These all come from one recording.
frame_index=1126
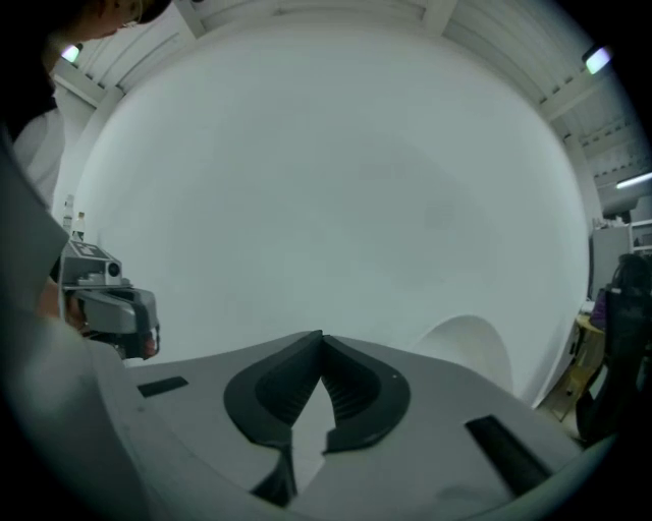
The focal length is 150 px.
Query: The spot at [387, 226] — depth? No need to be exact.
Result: The spot at [387, 226] is at a depth of 9 inches.
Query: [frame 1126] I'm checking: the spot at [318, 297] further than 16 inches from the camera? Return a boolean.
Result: False
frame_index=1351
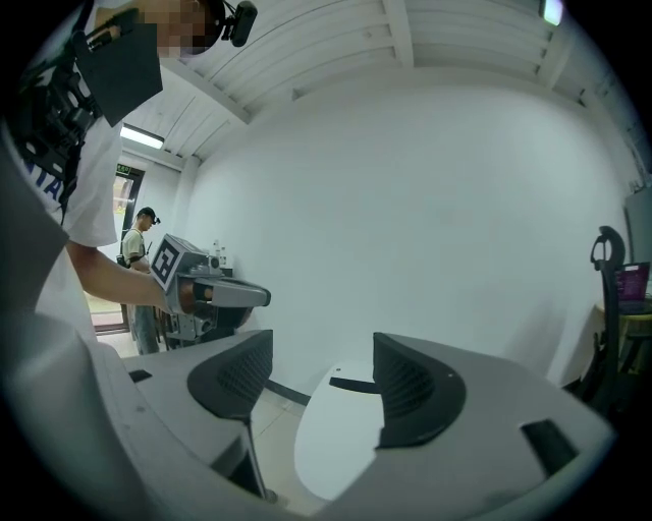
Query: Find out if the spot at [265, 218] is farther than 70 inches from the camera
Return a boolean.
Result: False
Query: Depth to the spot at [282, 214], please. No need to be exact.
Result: From the viewpoint of this photo, the spot at [282, 214] is 42 inches away.
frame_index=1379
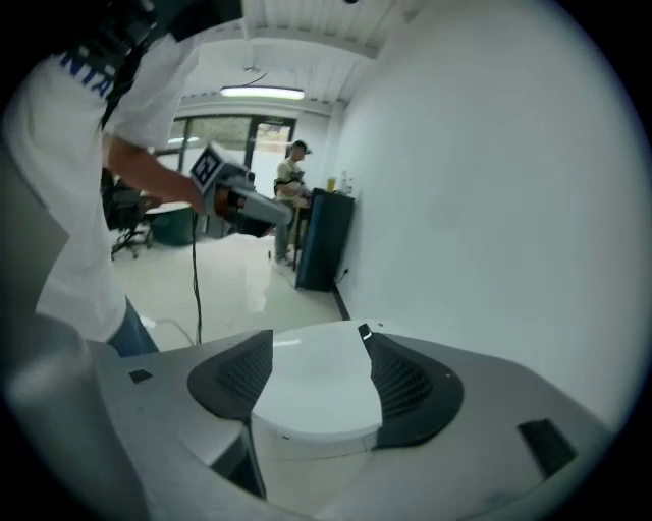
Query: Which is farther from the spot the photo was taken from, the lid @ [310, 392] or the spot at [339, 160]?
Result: Of the two, the lid @ [310, 392] and the spot at [339, 160], the farther is the spot at [339, 160].
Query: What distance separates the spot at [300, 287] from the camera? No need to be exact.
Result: The distance between the lens and the spot at [300, 287] is 65 inches.
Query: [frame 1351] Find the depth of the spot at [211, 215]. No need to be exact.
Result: The scene depth at the spot at [211, 215] is 60 inches.
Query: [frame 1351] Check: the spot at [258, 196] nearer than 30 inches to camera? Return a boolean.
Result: False
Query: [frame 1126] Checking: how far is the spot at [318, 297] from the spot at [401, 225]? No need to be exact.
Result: Measured in 3D, the distance from the spot at [318, 297] to the spot at [401, 225] is 7 inches.
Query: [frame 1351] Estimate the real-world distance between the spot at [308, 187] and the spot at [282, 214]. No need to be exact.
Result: Between the spot at [308, 187] and the spot at [282, 214], the distance is 10 inches.
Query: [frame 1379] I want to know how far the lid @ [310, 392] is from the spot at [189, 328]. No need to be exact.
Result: The real-world distance between the lid @ [310, 392] and the spot at [189, 328] is approximately 40 inches.
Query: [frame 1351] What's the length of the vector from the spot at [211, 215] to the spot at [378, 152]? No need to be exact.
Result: The straight-line distance between the spot at [211, 215] and the spot at [378, 152] is 71 inches.
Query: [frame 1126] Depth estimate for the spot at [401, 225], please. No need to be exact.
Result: From where the picture was taken, the spot at [401, 225] is about 9 inches away.
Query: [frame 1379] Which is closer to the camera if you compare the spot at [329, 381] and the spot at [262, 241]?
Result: Checking the spot at [329, 381] against the spot at [262, 241], the one with less depth is the spot at [329, 381].
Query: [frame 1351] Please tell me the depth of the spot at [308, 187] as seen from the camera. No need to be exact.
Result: The spot at [308, 187] appears at a camera distance of 39 inches.
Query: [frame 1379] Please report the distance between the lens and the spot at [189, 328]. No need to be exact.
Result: The range from the camera to the spot at [189, 328] is 32 inches.
